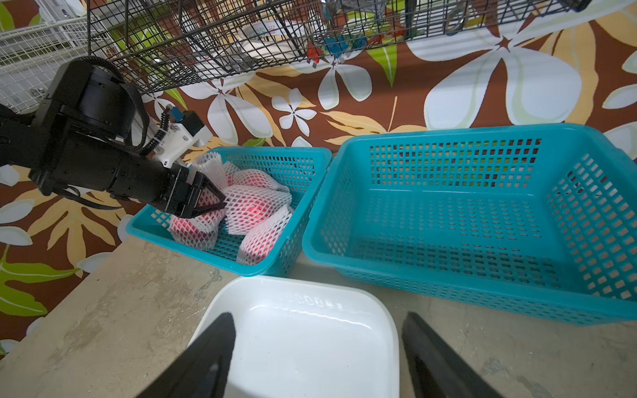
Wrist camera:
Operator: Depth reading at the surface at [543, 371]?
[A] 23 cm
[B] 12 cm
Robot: [A] 23 cm
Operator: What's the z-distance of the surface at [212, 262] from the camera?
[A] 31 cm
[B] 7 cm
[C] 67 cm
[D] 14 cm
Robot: [A] 31 cm
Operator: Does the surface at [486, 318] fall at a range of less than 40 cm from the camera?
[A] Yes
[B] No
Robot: [A] Yes
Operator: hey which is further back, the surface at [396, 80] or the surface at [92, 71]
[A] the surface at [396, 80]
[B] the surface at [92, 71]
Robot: [A] the surface at [396, 80]
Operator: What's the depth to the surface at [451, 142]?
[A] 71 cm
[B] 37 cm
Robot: [B] 37 cm
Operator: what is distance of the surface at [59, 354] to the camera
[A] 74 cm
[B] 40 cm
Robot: [B] 40 cm
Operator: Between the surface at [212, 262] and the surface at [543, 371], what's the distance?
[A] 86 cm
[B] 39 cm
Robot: [B] 39 cm
